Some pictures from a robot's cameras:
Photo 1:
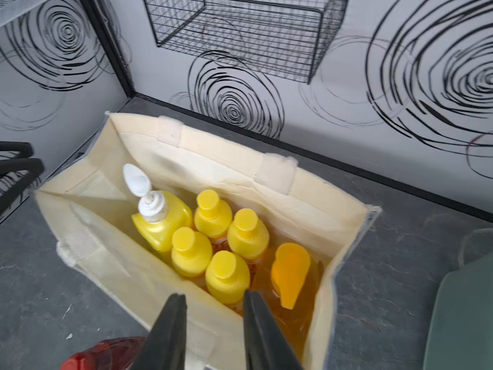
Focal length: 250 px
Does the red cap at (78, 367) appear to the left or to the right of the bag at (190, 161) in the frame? Left
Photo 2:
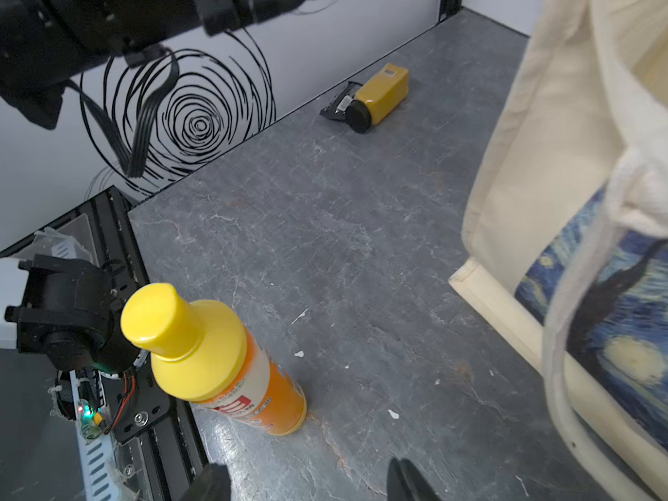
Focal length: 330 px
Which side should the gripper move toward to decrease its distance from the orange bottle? Left
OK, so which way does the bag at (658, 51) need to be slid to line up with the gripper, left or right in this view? Left
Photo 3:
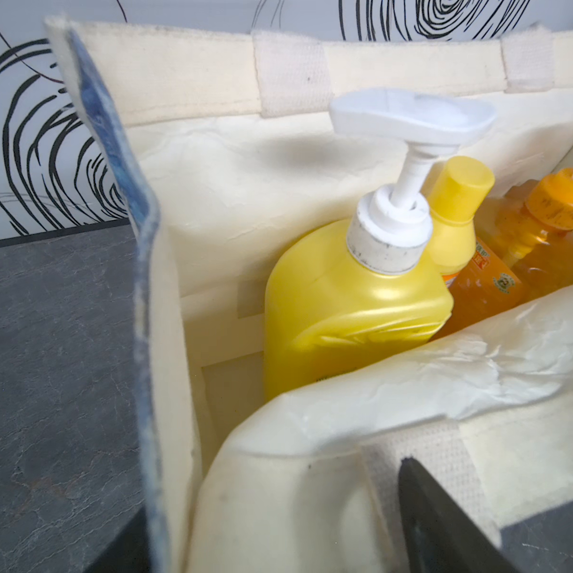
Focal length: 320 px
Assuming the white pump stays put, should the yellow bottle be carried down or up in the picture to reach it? Up
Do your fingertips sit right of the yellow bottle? No
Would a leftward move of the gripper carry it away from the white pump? Yes
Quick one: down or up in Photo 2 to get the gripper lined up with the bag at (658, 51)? Up
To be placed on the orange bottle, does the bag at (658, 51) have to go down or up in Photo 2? Down
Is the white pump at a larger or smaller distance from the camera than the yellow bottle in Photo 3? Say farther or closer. Closer
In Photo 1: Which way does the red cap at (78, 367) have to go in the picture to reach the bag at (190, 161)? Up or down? Up
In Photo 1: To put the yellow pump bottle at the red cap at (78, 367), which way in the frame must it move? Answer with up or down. Down
